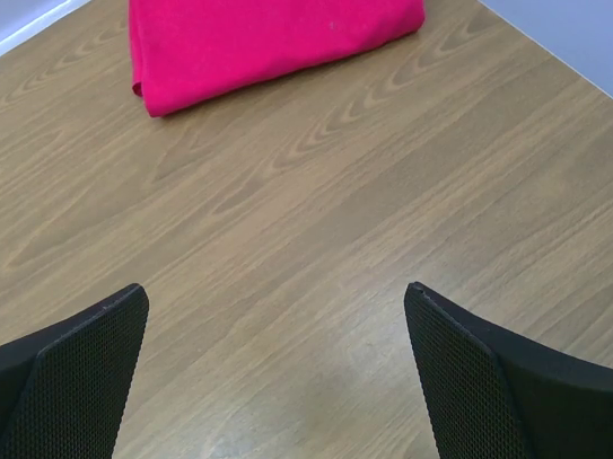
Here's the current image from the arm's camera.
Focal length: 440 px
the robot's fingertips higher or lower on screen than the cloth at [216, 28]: lower
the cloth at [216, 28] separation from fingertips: 30.7cm
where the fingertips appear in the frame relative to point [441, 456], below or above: above
